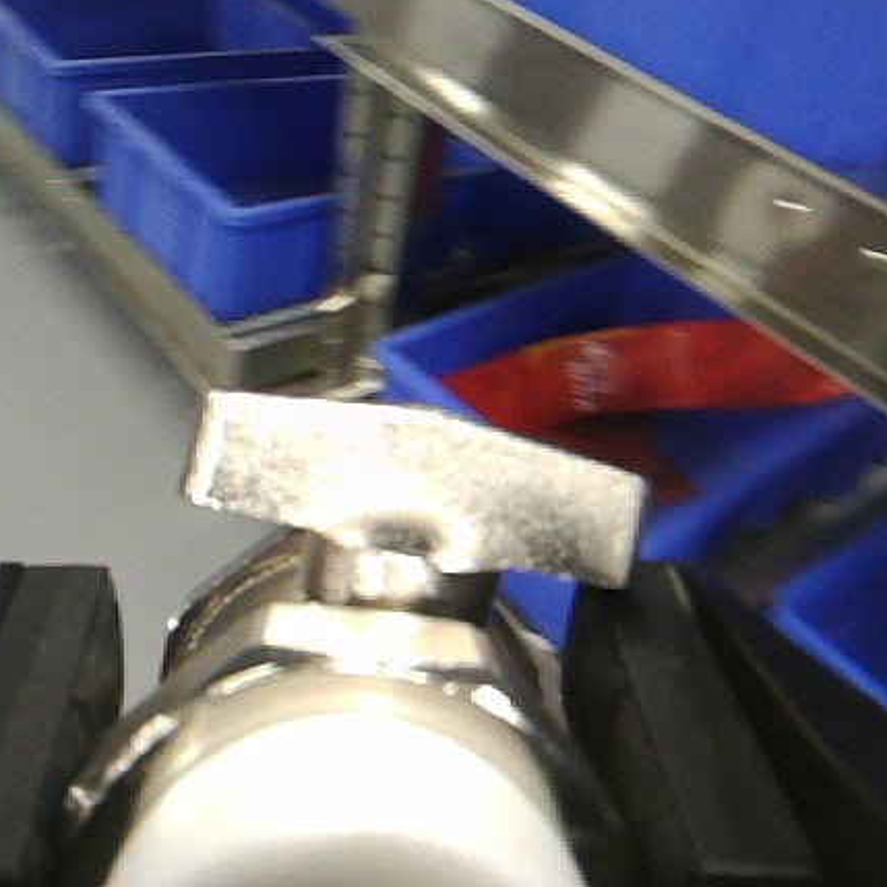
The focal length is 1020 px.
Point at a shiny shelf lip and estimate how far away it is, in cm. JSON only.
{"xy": [873, 296], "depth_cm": 60.1}
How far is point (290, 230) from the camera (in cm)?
125.5
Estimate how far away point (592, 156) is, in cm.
72.5
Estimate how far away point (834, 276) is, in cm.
61.5
